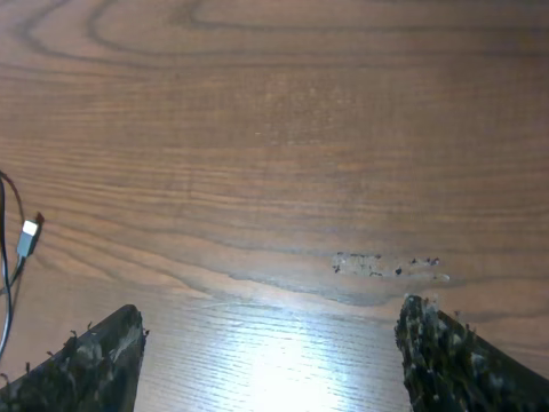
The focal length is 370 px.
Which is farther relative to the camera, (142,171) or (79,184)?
(79,184)

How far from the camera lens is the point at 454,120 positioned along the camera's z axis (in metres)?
0.260

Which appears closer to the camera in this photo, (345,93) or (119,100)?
(345,93)

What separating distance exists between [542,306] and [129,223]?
0.328 m

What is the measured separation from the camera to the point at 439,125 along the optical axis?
0.863 ft

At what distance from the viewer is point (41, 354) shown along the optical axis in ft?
1.240

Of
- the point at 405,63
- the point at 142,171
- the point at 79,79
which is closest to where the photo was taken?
the point at 405,63

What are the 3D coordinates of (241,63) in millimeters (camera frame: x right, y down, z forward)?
(-27, -119, 307)

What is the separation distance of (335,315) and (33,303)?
1.038 feet

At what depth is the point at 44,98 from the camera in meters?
0.374

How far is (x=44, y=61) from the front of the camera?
1.226 feet

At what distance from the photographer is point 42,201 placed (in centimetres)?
37.6

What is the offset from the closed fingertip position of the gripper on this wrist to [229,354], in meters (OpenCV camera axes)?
(-0.035, 0.091, 0.218)

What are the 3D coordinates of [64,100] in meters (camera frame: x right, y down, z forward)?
(-0.213, -0.107, 0.365)

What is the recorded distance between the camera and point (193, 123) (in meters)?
0.321

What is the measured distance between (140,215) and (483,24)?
30.9 centimetres

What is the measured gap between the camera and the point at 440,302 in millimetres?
263

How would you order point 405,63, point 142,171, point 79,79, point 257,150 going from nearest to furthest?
point 405,63 → point 257,150 → point 142,171 → point 79,79

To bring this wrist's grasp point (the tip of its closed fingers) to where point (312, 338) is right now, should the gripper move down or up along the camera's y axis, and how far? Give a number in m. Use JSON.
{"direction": "down", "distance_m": 0.069}

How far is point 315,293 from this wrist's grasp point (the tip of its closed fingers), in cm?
20.2

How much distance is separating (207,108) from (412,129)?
166 mm

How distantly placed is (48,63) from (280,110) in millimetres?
260

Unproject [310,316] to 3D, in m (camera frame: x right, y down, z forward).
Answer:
(0.028, 0.086, 0.292)

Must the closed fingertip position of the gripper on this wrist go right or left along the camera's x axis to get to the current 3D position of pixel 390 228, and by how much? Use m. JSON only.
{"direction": "right", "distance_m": 0.088}

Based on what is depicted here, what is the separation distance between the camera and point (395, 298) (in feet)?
0.895

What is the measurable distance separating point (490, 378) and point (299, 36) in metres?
0.282

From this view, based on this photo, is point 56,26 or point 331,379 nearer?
point 331,379
